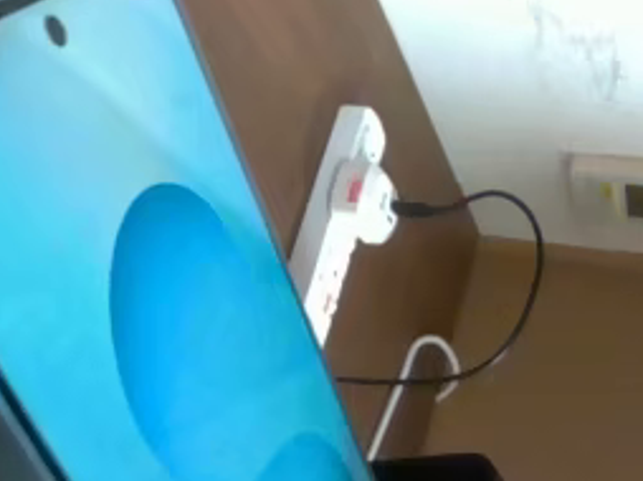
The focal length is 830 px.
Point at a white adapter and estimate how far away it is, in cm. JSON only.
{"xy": [350, 216], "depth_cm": 62.2}
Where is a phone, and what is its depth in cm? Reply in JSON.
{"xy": [34, 203], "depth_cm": 8.4}
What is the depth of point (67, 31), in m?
0.094
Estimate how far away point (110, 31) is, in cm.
10.2
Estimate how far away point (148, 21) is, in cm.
11.1
